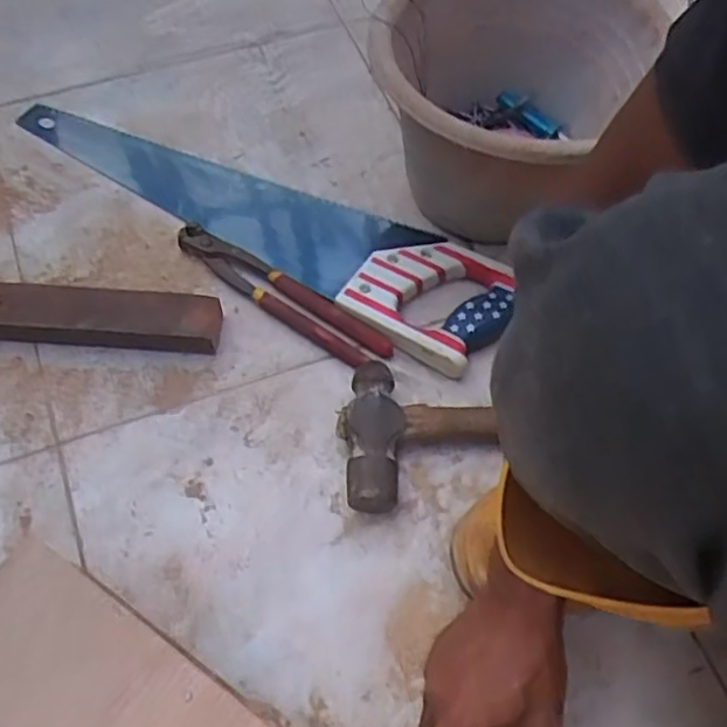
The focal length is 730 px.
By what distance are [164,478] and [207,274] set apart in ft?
0.636

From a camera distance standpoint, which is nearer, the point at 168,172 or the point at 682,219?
the point at 682,219

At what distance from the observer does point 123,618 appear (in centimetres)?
45.0

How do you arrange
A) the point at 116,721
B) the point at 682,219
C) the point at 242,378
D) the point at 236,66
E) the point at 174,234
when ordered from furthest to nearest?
1. the point at 236,66
2. the point at 174,234
3. the point at 242,378
4. the point at 116,721
5. the point at 682,219

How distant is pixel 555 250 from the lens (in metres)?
0.208

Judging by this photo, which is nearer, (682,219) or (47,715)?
(682,219)

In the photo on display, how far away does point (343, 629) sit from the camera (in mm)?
522

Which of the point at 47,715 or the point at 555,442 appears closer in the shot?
the point at 555,442

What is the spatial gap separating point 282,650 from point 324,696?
0.042 metres

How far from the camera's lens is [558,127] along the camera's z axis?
708mm

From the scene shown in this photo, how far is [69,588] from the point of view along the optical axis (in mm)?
464

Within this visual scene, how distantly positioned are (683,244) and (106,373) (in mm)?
522

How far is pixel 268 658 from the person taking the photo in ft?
1.664

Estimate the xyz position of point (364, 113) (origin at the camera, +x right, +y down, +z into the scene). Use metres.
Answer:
(0.000, -0.257, 0.753)

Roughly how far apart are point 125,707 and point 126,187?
0.482 meters

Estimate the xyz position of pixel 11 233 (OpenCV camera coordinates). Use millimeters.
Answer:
(-332, -123, 675)

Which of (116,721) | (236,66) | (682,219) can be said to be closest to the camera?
(682,219)

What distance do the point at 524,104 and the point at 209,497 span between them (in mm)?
463

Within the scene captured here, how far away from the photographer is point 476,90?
683 mm

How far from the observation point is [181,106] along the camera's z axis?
769mm

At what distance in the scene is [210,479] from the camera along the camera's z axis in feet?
1.869

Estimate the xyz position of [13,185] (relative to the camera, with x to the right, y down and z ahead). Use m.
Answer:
(-0.345, -0.175, 0.705)

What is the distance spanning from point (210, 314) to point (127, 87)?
345mm
